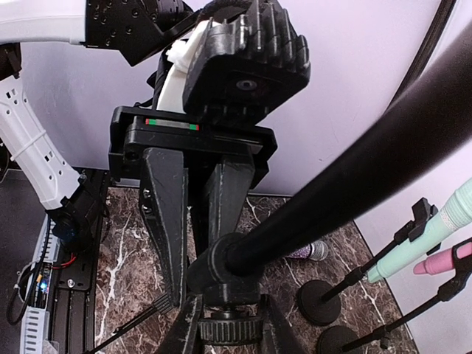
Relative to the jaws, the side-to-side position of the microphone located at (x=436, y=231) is two hundred fifty-five millimetres to the right.
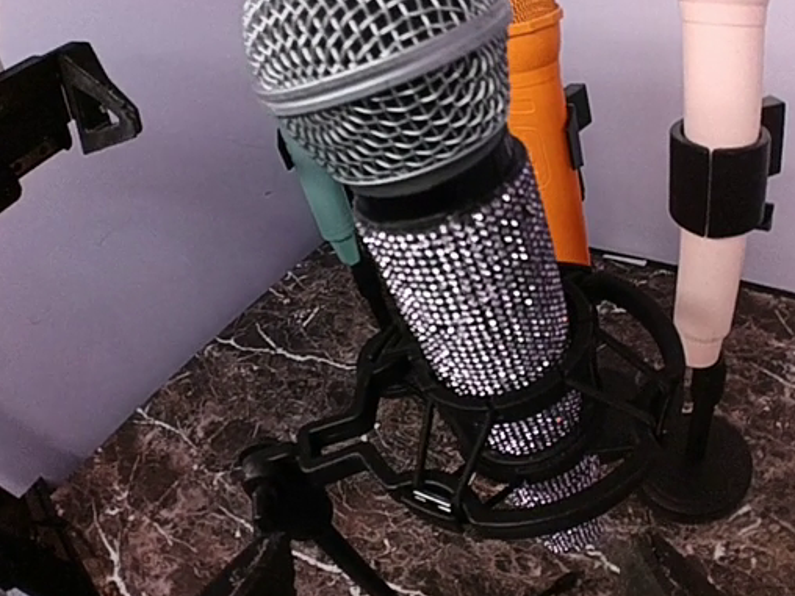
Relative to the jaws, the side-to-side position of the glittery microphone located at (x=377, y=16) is twelve millimetres to the left.
